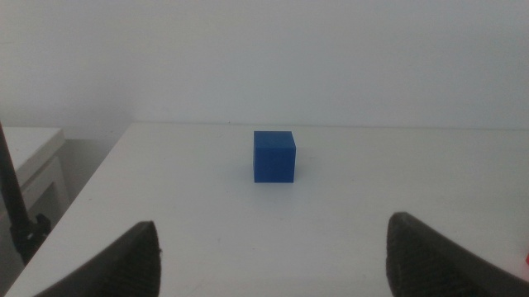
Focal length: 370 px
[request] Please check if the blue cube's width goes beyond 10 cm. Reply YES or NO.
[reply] NO.
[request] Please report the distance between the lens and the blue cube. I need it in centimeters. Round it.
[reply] 47 cm.
